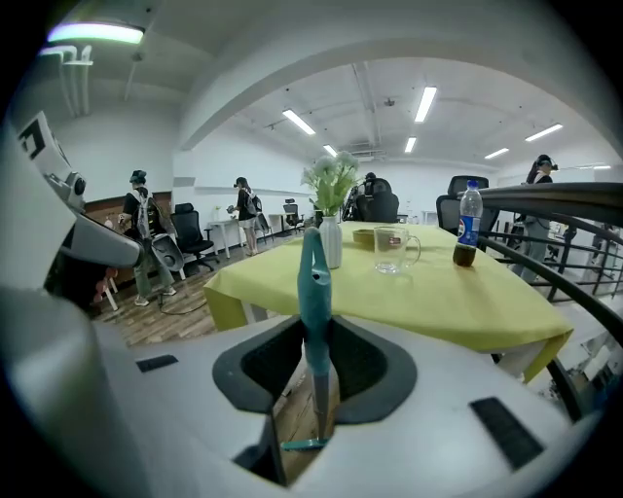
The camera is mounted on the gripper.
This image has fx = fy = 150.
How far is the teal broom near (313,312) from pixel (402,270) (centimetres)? 31.1 cm
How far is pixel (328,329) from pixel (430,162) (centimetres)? 648.6 cm
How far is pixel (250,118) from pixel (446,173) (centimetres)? 631.3 cm
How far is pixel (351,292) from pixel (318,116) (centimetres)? 456.0 cm
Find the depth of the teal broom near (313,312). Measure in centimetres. 9.1 cm
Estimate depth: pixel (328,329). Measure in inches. 3.7 in
